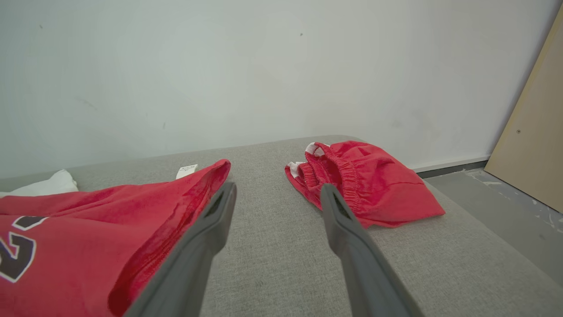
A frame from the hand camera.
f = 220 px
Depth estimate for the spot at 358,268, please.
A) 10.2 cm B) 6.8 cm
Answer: B
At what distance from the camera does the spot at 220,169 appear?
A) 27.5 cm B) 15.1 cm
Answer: A
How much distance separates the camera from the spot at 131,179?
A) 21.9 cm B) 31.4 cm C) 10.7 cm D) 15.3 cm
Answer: B
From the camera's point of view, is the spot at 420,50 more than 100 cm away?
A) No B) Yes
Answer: A
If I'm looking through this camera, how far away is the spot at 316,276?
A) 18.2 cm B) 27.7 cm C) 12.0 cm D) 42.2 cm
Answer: A
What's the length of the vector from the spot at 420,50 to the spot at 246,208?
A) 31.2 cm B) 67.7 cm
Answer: B
